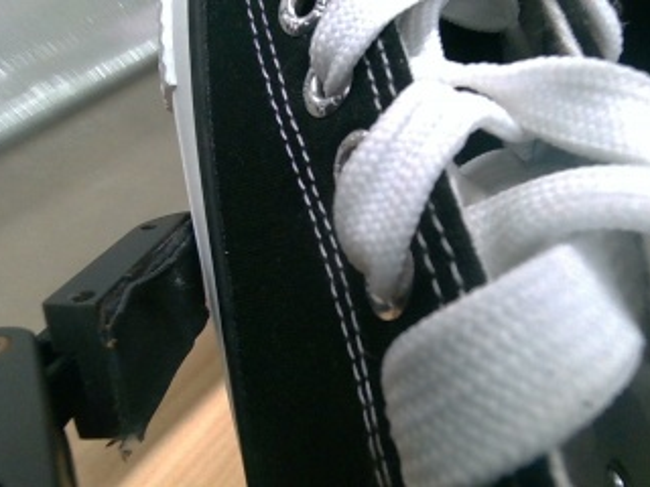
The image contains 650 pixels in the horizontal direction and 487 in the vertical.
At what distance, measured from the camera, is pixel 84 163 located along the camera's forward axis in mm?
334

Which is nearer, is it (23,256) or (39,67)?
(23,256)

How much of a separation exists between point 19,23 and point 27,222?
183 mm

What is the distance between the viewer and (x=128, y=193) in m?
0.33

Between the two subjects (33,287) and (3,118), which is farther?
(3,118)

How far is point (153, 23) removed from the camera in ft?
1.31

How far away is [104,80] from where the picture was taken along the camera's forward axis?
1.202 feet

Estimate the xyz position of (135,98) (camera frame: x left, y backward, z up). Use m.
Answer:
(0.152, -0.364, 0.117)

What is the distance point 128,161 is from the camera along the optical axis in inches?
13.39

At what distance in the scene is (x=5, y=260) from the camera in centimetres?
30.0

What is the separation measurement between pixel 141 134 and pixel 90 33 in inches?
4.46

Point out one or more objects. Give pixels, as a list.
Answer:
- black canvas (279, 305)

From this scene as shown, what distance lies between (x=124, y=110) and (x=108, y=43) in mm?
72

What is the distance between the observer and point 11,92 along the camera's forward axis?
1.147ft

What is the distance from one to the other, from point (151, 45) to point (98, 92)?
0.214 ft

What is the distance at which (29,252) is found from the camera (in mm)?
304

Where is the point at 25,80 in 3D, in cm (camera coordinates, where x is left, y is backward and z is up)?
(23.2, -35.6, 12.7)

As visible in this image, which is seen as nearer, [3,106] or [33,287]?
[33,287]
